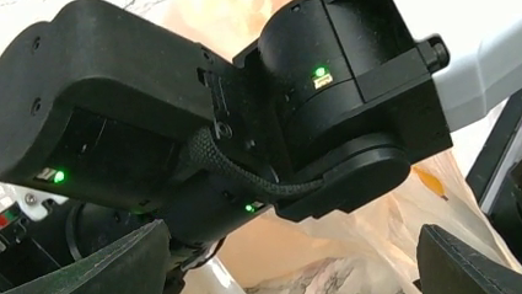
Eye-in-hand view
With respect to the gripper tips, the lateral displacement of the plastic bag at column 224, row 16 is 7 centimetres to the left.
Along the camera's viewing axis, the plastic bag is 41 centimetres out.
